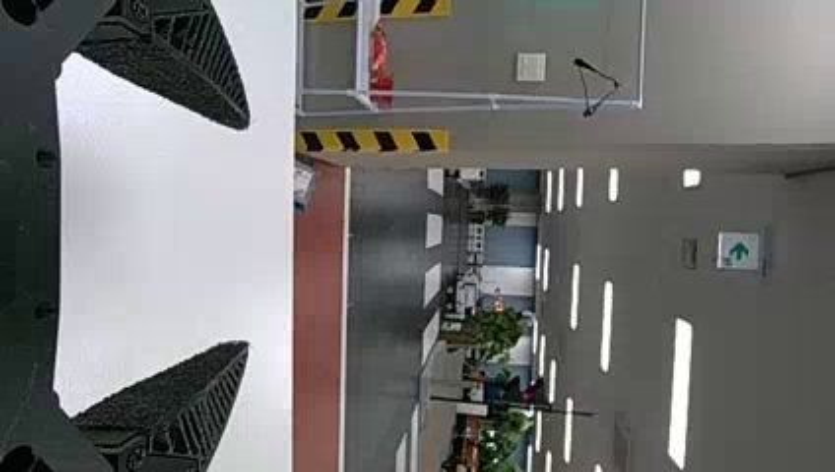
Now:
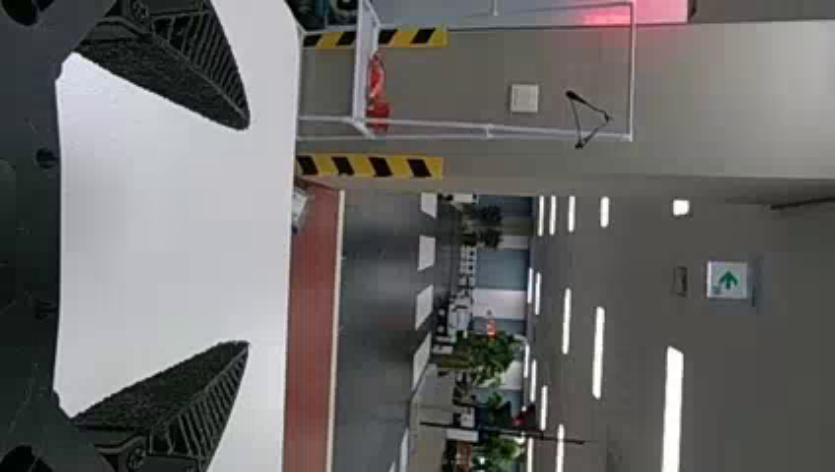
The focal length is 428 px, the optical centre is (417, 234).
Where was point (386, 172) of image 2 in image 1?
[392, 146]
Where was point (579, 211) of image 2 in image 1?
[588, 186]
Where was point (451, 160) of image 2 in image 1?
[457, 132]
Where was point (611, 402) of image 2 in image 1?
[619, 375]
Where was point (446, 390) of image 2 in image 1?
[455, 366]
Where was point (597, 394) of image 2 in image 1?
[605, 368]
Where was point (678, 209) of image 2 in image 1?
[688, 180]
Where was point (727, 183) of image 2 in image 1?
[740, 151]
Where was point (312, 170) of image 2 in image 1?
[316, 146]
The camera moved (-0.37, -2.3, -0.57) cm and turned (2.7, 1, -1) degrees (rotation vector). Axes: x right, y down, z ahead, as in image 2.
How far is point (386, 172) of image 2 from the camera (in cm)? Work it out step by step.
Same point in image 1: (392, 146)
Lens distortion: small
With the camera's turn undone = (392, 146) rotated by (-2.7, -1, 1) degrees = (386, 166)
Shift in y = 166 − 172 = -6 px, too small to triangulate
Depth by eye ≈ 206.7 cm
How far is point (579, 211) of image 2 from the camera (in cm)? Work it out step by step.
Same point in image 1: (588, 186)
Lens distortion: small
With the camera's turn undone = (588, 186) rotated by (-2.7, -1, 1) degrees = (579, 209)
Shift in y = 209 − 211 = -2 px, too small to triangulate
Depth by eye ≈ 755.1 cm
